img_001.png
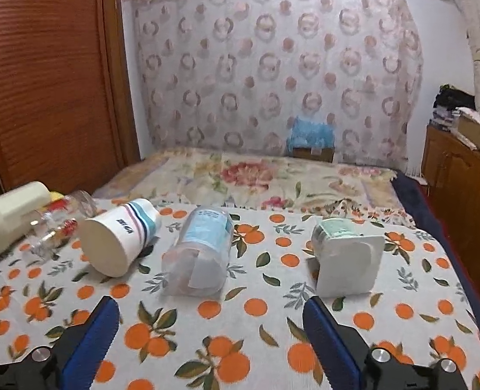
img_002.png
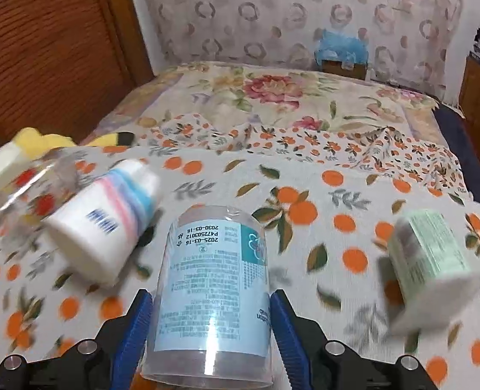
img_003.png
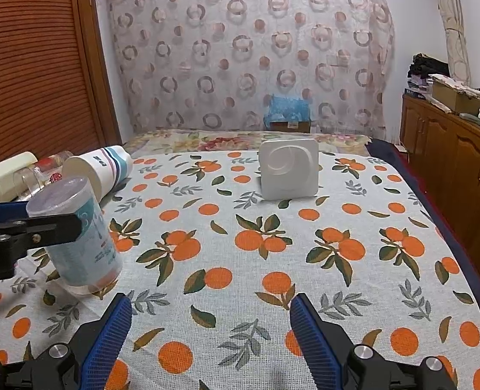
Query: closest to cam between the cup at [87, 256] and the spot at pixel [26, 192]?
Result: The cup at [87, 256]
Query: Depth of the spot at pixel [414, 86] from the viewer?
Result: 1.63 m
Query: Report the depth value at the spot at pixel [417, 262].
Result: 0.18 m
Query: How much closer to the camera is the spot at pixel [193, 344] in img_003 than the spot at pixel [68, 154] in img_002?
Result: 0.11 m
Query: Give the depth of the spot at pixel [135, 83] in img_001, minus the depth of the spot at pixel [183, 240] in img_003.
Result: 1.86 m
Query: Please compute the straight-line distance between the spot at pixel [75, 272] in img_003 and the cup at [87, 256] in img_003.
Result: 0.02 m
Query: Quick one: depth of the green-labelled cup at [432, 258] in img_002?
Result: 0.12 m
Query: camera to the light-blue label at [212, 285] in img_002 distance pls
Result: 0.10 m
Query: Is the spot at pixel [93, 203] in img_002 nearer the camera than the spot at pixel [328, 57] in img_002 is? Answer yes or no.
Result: Yes
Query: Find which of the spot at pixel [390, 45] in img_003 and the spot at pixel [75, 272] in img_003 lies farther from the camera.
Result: The spot at pixel [390, 45] in img_003
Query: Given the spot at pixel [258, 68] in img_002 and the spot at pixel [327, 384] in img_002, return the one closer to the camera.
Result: The spot at pixel [327, 384] in img_002
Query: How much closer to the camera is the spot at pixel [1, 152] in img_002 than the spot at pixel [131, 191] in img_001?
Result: 0.77 m
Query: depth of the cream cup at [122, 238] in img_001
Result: 0.24 m
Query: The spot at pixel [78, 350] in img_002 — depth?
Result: 0.06 m
